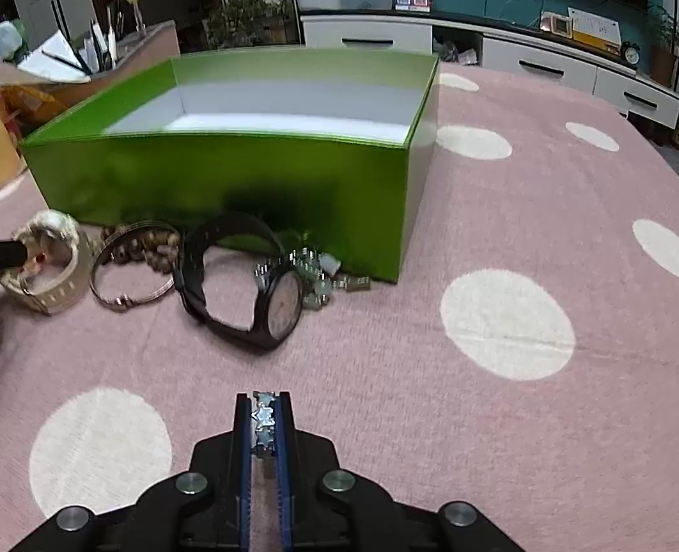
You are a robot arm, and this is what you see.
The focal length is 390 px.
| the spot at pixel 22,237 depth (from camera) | 19.3 centimeters. |
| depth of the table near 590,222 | 24.3 centimeters. |
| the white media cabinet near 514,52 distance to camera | 148.3 centimeters. |
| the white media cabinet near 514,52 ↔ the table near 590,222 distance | 171.7 centimeters. |
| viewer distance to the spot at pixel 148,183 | 20.0 centimeters. |
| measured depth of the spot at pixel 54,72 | 36.5 centimeters. |
